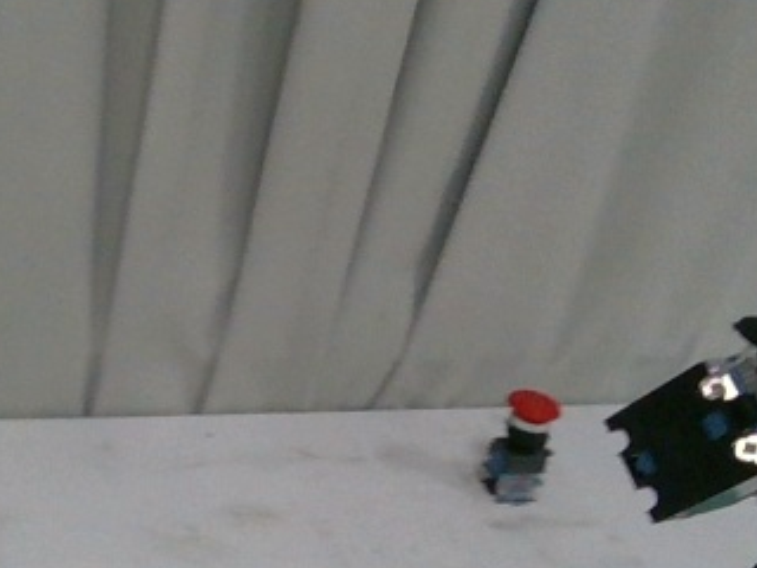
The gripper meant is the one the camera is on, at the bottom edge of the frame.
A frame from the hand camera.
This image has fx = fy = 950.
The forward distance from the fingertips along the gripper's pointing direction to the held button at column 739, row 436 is 12 cm.
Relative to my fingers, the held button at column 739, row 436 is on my right.
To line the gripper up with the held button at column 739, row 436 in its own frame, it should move 11 cm right and 7 cm down.
